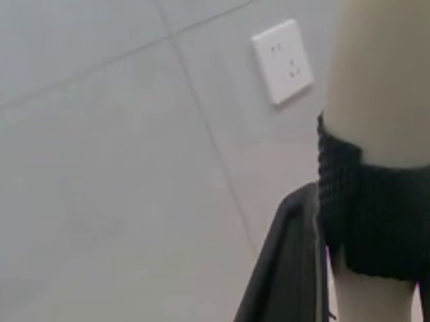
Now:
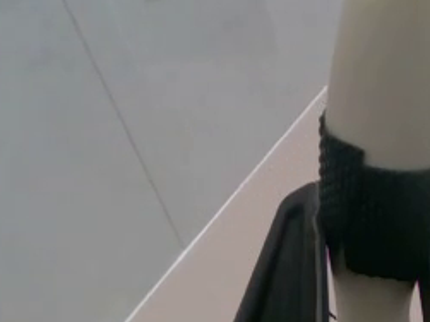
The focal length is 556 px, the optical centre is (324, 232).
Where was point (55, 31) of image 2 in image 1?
[197, 145]
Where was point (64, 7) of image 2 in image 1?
[205, 125]
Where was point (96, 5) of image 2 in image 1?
[230, 121]
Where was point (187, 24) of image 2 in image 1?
[302, 129]
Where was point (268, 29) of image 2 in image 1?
hidden
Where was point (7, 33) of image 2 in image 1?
[161, 149]
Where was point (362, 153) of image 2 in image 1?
on the gripper
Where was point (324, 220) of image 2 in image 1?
on the gripper
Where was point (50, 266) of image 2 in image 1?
out of view
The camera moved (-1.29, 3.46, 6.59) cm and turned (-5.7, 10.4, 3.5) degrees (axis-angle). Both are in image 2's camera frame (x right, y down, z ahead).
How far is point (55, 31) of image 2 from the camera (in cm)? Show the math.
Match in image 1: (197, 145)
Lens distortion: small
With the camera's turn undone = (197, 145) rotated by (5.7, -10.4, -3.5) degrees = (73, 92)
Disparity in y = 92 - 31 = 61 px
Pixels from centre = 92 - 232 = -140 px
Depth = (focal length · move down - pixels from centre · move ahead) / disparity = (556 · 3.46 - (-140) · 6.59) / 61 = (1923.76 - (-922.6)) / 61 = 2846.36 / 61 = 46.7 cm
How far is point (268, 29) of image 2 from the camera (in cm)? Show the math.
Match in image 1: hidden, so can't triangulate
Depth ≈ 75.6 cm
